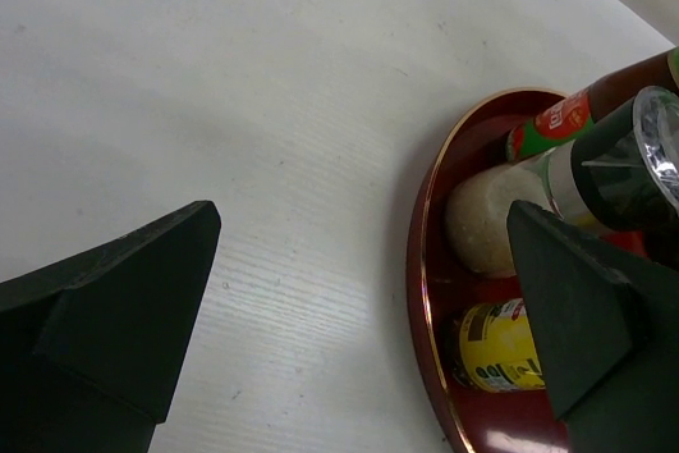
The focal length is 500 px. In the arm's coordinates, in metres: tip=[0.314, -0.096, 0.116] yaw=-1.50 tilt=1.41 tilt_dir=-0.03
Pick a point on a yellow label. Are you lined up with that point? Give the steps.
Yellow label: at (498, 353)
Spot straight below the gripper: (241, 285)
Gap right in the image ≈ 0.111 m
Gap up in the image ≈ -0.026 m
Image right, in the arm's axes = (cos(yaw), sin(yaw)) = (cos(-1.50), sin(-1.50)) = (0.071, -0.997)
Image up, in the arm's axes = (-sin(yaw), cos(yaw)) = (0.997, 0.071)
Move = gap right · image right + gap up · image up = 0.111 · (0.071, -0.997) + (-0.026) · (0.997, 0.071) = (-0.018, -0.113) m
New position = tip + move = (0.314, -0.096) + (-0.018, -0.113) = (0.296, -0.209) m
Distance to move = √((-0.018)² + (-0.113)²) = 0.114 m
Lined up (within 0.02 m)? 0.114 ≥ 0.02, so no
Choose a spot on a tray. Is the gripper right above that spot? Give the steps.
Tray: at (483, 424)
Spot straight below the gripper: (241, 285)
Gap right in the image ≈ 0.137 m
Gap up in the image ≈ -0.056 m
Image right, in the arm's axes = (cos(yaw), sin(yaw)) = (cos(-1.50), sin(-1.50)) = (0.071, -0.997)
Image up, in the arm's axes = (-sin(yaw), cos(yaw)) = (0.997, 0.071)
Move = gap right · image right + gap up · image up = 0.137 · (0.071, -0.997) + (-0.056) · (0.997, 0.071) = (-0.046, -0.141) m
New position = tip + move = (0.314, -0.096) + (-0.046, -0.141) = (0.268, -0.237) m
Distance to move = √((-0.046)² + (-0.141)²) = 0.148 m
Lined up (within 0.02 m)? 0.148 ≥ 0.02, so no
